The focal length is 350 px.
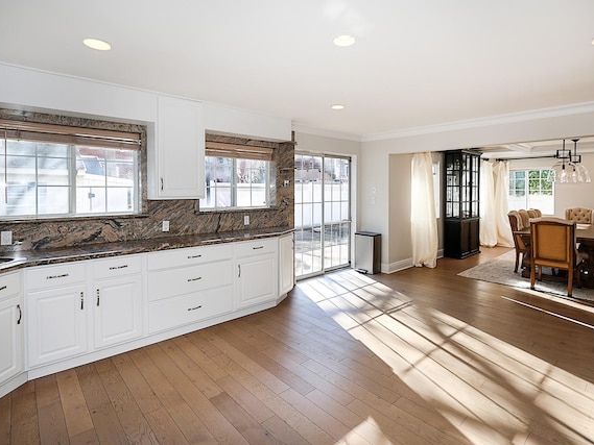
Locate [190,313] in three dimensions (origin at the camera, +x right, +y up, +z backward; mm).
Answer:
(-1070, -917, -3593)

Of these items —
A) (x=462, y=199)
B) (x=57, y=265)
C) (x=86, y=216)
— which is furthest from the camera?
(x=462, y=199)

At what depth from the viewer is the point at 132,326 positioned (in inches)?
126

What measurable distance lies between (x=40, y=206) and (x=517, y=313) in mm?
5180

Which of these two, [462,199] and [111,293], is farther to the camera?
[462,199]

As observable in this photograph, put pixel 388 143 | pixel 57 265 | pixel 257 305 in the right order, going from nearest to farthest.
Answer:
pixel 57 265
pixel 257 305
pixel 388 143

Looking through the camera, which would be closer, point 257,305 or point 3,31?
point 3,31

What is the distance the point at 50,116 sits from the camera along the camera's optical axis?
3.25 metres

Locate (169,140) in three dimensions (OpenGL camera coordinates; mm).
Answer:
(-1328, 864, -3730)

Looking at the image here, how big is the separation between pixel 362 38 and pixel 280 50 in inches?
23.4

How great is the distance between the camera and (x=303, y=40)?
2.33m

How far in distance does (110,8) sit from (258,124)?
256 cm

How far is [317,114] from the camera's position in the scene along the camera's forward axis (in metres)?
4.51

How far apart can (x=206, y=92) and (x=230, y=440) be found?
10.0 feet

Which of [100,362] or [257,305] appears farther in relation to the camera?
[257,305]

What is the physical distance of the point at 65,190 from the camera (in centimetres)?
344

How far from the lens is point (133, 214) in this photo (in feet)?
12.3

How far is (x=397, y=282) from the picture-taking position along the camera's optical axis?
5475 millimetres

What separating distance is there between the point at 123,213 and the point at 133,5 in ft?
7.60

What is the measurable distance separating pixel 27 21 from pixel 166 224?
222 cm

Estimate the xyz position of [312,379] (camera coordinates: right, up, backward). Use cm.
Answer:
(12, -121, -271)

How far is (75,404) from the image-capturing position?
2.44 metres

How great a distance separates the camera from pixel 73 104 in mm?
3155
